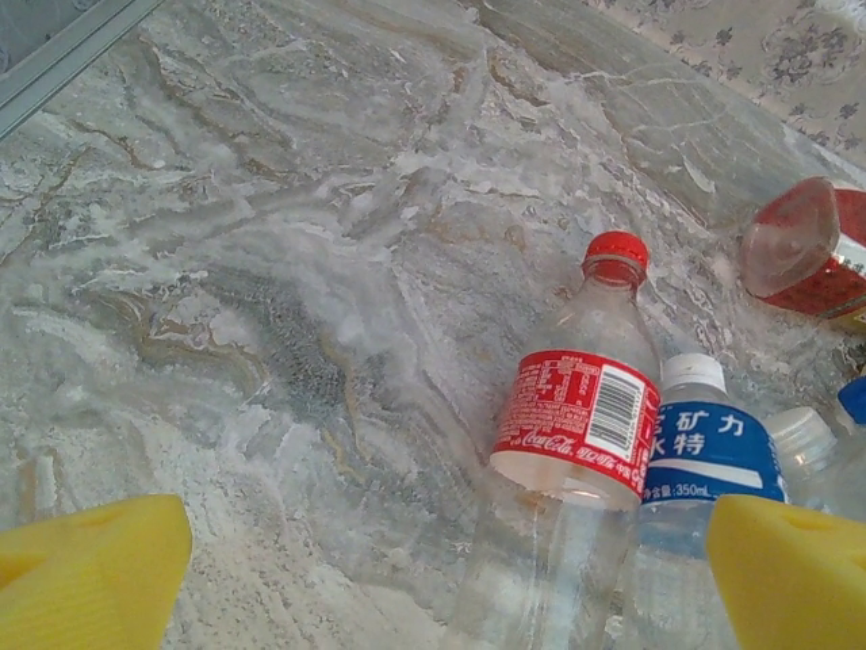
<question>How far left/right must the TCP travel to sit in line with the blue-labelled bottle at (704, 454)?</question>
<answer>For the blue-labelled bottle at (704, 454): 0.105 m to the right.</answer>
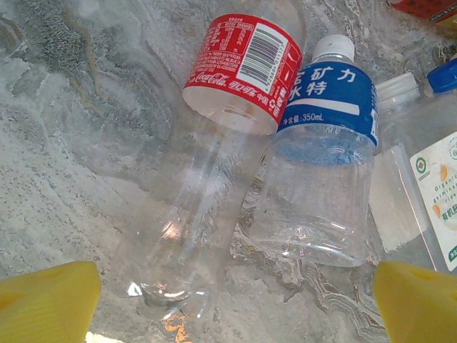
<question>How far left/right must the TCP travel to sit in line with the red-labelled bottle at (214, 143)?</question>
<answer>For the red-labelled bottle at (214, 143): 0.015 m to the left.</answer>
